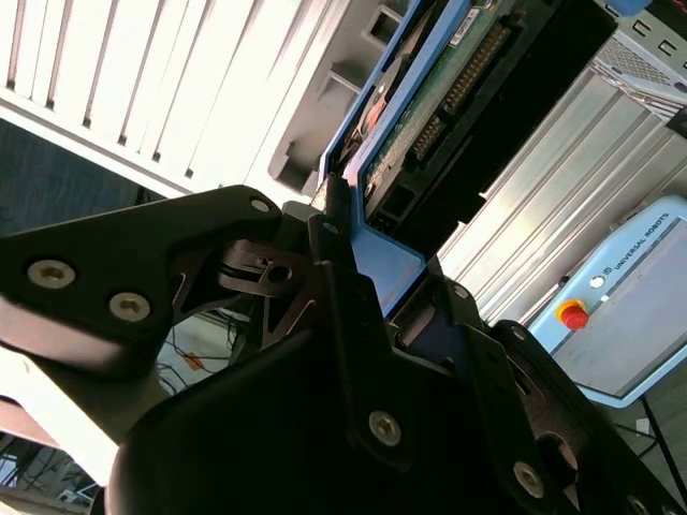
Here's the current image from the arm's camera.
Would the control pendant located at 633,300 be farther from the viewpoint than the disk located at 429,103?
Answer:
yes
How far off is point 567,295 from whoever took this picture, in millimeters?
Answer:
approximately 515 mm
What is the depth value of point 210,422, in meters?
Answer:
approximately 0.060 m
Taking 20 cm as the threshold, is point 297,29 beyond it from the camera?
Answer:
yes
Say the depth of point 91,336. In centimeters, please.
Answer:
approximately 6.3 cm
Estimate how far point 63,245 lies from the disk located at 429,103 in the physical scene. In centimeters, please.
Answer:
approximately 10.2 cm
